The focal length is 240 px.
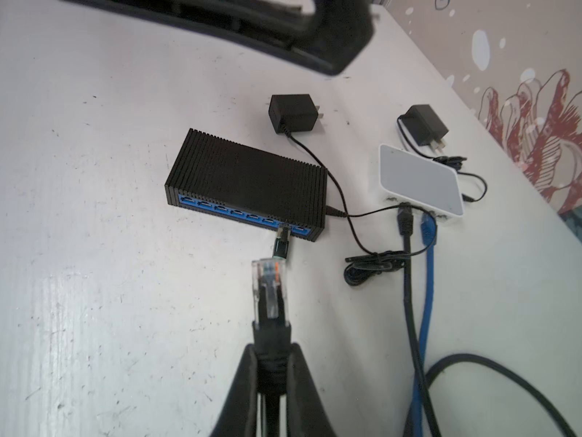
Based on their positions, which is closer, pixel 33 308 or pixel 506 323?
pixel 33 308

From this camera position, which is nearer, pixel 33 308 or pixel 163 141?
pixel 33 308

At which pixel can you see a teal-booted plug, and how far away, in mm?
(281, 244), 212 mm

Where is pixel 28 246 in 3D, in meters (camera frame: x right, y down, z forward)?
(-0.197, 0.020, 0.168)

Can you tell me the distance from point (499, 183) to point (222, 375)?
420 mm

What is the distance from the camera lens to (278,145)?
0.284 m

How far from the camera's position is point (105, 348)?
0.157m

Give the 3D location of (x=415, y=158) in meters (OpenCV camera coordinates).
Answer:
(0.147, -0.067, 0.305)

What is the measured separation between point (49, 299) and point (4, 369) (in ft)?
0.131

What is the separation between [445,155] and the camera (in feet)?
1.094

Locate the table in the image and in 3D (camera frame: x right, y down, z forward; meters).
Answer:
(75,265), at (-0.162, 0.033, 0.172)

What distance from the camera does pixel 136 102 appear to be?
253 mm

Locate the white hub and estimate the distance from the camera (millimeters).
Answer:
(419, 181), 288 millimeters

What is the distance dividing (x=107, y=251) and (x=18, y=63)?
0.230 metres

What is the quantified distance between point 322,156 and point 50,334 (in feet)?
0.922

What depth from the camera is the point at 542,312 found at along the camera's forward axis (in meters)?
0.282

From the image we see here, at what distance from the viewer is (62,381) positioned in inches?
5.68

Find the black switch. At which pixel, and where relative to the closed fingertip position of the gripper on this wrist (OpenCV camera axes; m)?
(245,177), offset (-0.033, -0.083, 0.124)

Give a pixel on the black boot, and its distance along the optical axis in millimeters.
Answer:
(271,332), 87 millimeters

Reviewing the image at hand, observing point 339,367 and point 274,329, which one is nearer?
point 274,329

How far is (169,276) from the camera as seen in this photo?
0.188m

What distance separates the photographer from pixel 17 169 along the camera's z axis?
0.188 m
